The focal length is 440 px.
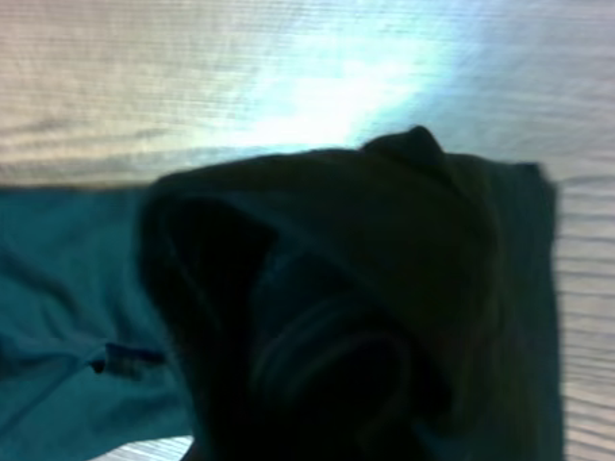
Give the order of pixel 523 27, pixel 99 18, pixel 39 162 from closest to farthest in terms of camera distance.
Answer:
pixel 523 27, pixel 99 18, pixel 39 162

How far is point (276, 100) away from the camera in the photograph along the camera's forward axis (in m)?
0.25

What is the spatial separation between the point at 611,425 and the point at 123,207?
1.012ft

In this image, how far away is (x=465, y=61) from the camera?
23.0 centimetres

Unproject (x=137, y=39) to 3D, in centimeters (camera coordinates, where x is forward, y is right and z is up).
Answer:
(24.9, -10.0, 11.2)

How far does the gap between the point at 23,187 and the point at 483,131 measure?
0.28 metres

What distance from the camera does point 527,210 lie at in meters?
0.23

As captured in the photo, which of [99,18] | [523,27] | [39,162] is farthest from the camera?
[39,162]

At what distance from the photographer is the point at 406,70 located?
0.23 metres

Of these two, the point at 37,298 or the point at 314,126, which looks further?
the point at 37,298

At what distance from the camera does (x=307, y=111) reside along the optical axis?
245mm

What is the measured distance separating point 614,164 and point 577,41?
0.06m

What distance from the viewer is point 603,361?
0.817 feet

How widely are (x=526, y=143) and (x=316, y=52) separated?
0.12 metres

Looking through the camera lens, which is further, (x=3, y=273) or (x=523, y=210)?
(x=3, y=273)

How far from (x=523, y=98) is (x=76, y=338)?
29.2cm

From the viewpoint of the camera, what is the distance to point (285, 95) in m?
0.24

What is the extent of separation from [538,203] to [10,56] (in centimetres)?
32.3

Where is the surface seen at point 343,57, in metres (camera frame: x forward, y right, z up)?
(0.237, 0.019, 0.093)

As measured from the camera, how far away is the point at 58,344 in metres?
0.27

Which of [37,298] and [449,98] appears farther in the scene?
[37,298]

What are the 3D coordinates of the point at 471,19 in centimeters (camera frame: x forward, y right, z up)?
(22.6, 8.2, 10.6)

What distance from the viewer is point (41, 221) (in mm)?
265
